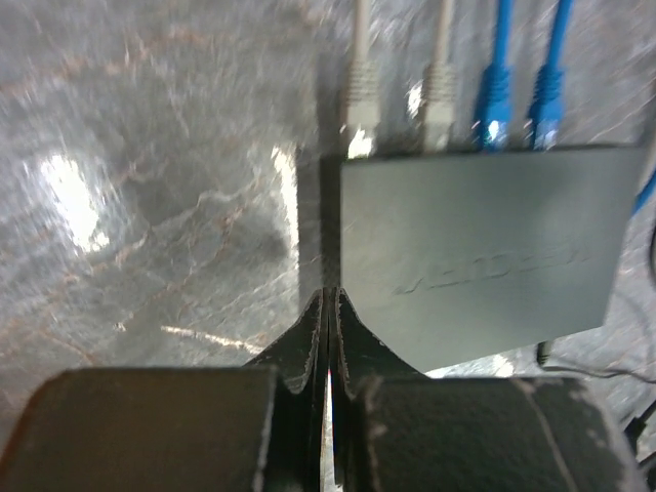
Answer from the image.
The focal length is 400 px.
Where along the depth axis is the surface at column 548, row 103, counting from the camera? Answer in inches.
Answer:
Its depth is about 6.9 inches.
Next, the distance between the surface at column 637, row 219 and the surface at column 443, row 121. Answer in inches.
Answer:
It's about 8.0 inches.
Please tell me whether the surface at column 449, row 349 or the surface at column 637, row 219 is farther from the camera.
Answer:
I think the surface at column 637, row 219.
Next: the surface at column 356, row 88 or the surface at column 629, row 250, which is closer to the camera?
Answer:
Going with the surface at column 356, row 88.
From where this photo was taken, how far away is the surface at column 311, row 111? Answer in inches.
Answer:
Approximately 6.2 inches.
What's the range from the camera to the surface at column 443, row 121? Answer in inches.
Answer:
Roughly 6.3 inches from the viewpoint.
How far would I have to move to get from the surface at column 311, row 111 to the surface at column 548, row 103 in a straight line? Answer in inches.
Answer:
Best guess: 4.1 inches.
Give me the direct distance from the surface at column 629, row 250 to the surface at column 356, row 88. Answer in inches.
Answer:
9.8 inches
